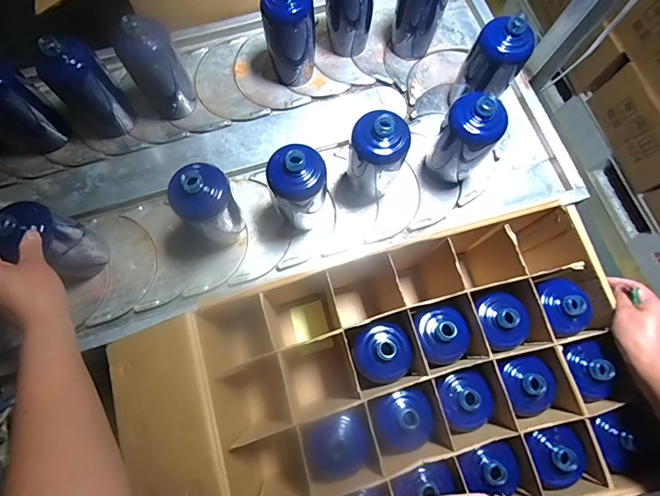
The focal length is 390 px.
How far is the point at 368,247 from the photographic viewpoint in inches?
26.22

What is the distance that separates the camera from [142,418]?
21.56 inches

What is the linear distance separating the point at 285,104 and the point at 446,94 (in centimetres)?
29.9

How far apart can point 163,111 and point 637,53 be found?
1.36m

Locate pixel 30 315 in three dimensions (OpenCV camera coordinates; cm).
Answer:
(-29.2, 6.5, 37.7)

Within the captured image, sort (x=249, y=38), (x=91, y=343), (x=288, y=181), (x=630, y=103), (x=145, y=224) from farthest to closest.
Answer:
(x=630, y=103) → (x=249, y=38) → (x=145, y=224) → (x=91, y=343) → (x=288, y=181)

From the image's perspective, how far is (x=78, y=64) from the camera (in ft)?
1.82

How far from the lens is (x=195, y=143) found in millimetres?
684

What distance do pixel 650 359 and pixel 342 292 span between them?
0.43m

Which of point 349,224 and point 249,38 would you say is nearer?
point 349,224

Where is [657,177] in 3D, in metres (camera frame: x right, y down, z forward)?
(1.014, -0.219, 1.249)

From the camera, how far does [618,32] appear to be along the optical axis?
1.19 meters

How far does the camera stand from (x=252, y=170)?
2.216ft

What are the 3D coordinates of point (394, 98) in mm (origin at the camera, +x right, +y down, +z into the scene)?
(116, -272, 713)

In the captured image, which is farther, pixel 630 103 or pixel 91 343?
pixel 630 103

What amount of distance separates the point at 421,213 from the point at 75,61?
1.907 feet

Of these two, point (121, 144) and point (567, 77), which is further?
point (567, 77)

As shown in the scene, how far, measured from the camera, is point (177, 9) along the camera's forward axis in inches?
28.30

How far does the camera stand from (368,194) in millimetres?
662

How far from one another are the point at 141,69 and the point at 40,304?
1.270 feet

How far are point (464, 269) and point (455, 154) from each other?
0.20 m

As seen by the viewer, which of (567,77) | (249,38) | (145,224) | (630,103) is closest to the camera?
(145,224)

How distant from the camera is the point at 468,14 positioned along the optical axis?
2.586 ft
